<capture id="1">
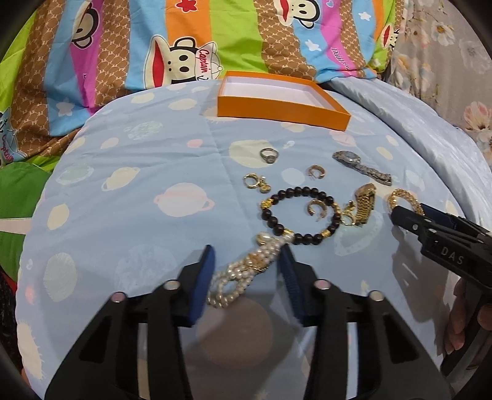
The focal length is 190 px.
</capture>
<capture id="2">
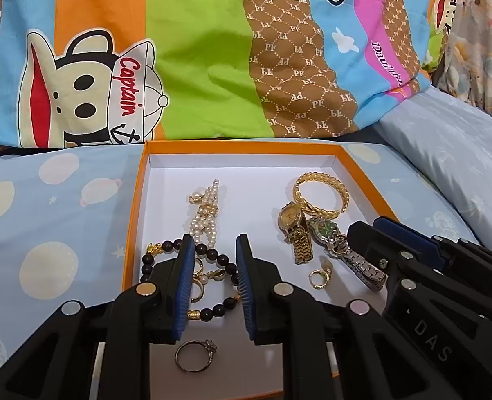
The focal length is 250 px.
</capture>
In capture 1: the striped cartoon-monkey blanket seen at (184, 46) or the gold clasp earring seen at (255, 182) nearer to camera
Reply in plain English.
the gold clasp earring
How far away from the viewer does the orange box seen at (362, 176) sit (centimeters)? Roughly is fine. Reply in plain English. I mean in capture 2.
The depth is 23 cm.
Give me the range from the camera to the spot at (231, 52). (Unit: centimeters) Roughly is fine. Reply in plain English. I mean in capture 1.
About 42 cm from the camera.
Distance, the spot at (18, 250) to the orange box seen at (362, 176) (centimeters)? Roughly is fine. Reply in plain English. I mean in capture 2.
I get 32 cm.
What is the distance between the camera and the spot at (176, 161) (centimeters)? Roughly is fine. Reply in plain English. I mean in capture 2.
Close to 23 cm.
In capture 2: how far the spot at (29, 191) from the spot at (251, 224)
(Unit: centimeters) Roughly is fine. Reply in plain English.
It comes to 21 cm.
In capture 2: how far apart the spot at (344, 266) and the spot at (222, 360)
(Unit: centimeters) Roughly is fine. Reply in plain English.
Looks like 12 cm.
